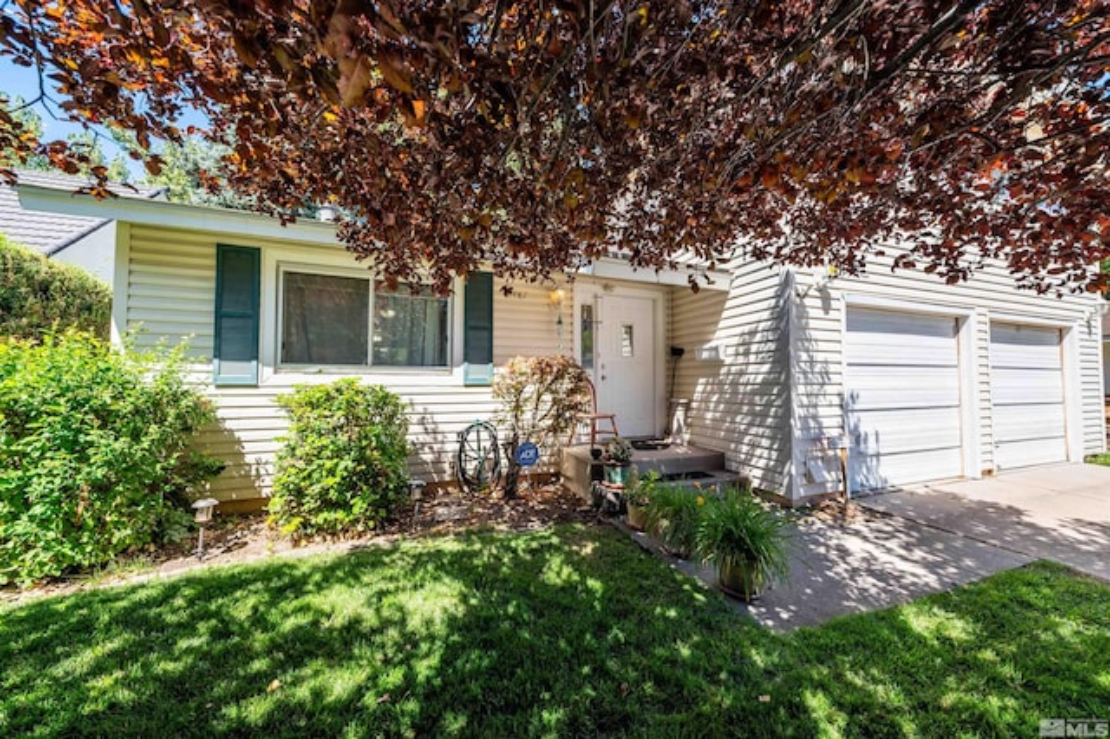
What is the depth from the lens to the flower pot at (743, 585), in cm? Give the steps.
Edges: (717, 583), (762, 583)
Actual size across the view ~ 31.9 cm
Size in pixels = 762 - 717 = 45 px
Focal length ~ 430 px
Distance = focal length * actual size / size in pixels = 430 * 31.9 / 45 = 304.8 cm
